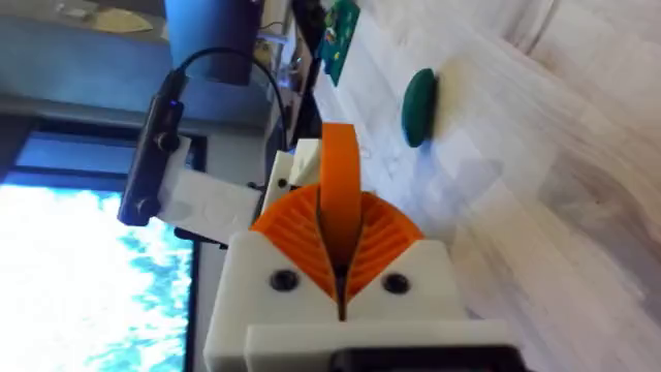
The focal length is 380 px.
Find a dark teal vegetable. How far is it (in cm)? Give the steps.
Position in the image: (419, 103)
Edge pixels: (414, 147), (424, 68)
Size in pixels = √((424 - 414)² + (147 - 68)²) = 80 px
True size ≈ 9.3 cm
Distance = focal length × true size / size in pixels = 380 × 9.3 / 80 = 44.2 cm
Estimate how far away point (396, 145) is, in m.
0.526
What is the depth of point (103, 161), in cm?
300.2
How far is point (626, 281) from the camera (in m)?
0.228
